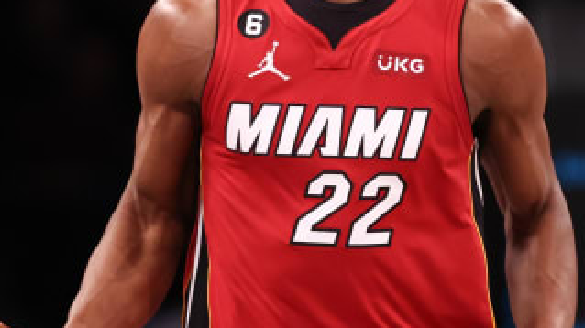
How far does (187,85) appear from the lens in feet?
30.4

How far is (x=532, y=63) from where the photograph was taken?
9.20 m

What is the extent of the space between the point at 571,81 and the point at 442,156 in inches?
337

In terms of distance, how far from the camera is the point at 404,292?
9037 millimetres

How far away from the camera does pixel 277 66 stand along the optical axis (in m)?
9.08

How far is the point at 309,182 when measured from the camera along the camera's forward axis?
353 inches

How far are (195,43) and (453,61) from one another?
0.64 m

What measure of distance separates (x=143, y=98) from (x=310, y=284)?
2.38ft

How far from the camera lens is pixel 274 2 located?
9277 millimetres

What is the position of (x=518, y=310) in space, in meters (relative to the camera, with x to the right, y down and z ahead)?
(0.55, 0.36, 9.39)

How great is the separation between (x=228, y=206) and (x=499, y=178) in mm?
701

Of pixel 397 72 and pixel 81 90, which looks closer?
pixel 397 72

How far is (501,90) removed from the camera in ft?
29.9

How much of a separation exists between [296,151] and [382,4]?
468 mm

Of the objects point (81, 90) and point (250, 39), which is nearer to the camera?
point (250, 39)

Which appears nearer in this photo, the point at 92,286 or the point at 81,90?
the point at 92,286

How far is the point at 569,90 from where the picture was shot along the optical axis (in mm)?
17483

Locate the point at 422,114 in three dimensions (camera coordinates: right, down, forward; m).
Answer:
(0.30, -0.11, 8.97)

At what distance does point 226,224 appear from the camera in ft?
30.2

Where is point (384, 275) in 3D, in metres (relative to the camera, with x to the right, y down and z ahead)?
(0.21, 0.26, 8.97)

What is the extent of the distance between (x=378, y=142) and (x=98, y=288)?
41.5 inches
